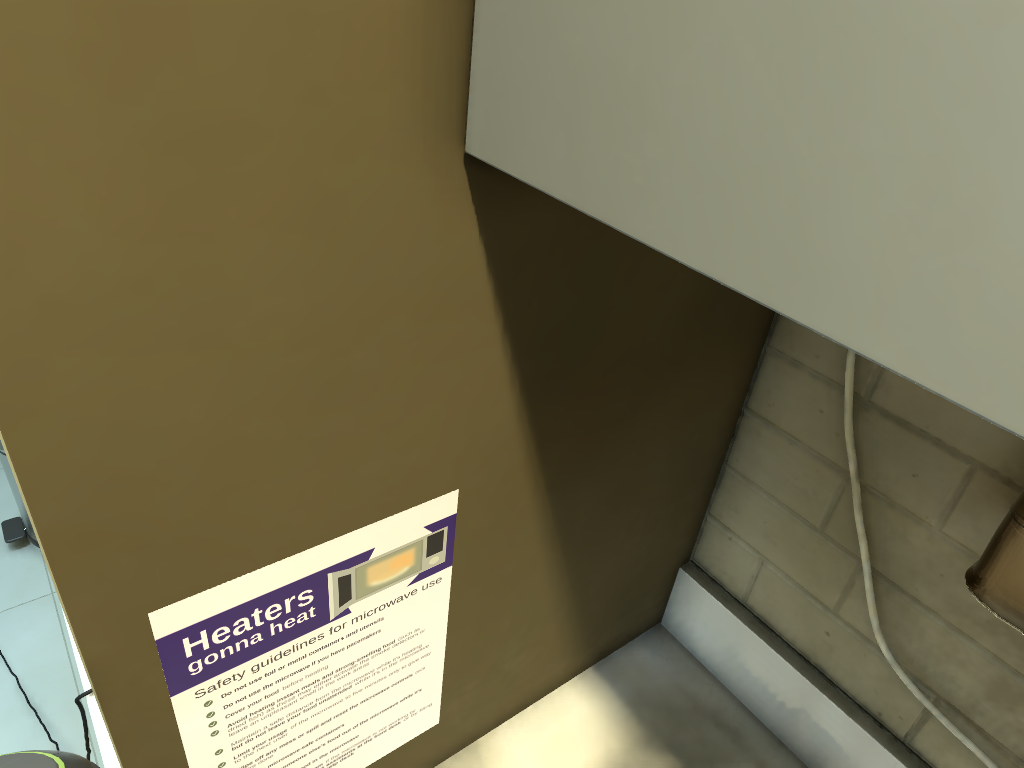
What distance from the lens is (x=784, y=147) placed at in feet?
0.740

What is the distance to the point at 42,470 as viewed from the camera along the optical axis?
0.323 metres

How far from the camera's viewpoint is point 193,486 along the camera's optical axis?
0.376m

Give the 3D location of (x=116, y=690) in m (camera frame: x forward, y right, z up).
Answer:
(0.414, -0.232, -0.179)

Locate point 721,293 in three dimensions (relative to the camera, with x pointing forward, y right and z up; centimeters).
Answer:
(59.6, 17.6, 7.6)

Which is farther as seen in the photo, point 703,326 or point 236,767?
point 703,326

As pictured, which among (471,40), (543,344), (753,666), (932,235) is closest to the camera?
(932,235)

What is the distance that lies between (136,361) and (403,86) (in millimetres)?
178

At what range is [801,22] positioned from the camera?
0.693ft

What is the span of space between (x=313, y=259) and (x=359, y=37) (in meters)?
0.104

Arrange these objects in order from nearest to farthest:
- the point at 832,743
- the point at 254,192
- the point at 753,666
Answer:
the point at 254,192
the point at 832,743
the point at 753,666

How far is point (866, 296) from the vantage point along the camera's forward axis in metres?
0.217

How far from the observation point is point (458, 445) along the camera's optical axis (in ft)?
1.606

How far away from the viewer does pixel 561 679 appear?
2.630 ft

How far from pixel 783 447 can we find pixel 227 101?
1.943ft

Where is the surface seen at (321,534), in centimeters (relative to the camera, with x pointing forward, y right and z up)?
(45.2, -12.2, -9.6)

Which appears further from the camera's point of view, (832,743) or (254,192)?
(832,743)

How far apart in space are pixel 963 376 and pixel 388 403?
0.307 metres

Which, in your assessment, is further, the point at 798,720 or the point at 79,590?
the point at 798,720

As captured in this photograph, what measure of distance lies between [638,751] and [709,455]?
1.069 feet

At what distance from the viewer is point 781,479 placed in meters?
0.715

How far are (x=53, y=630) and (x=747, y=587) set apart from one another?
1.793 m

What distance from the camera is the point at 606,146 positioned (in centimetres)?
28.7
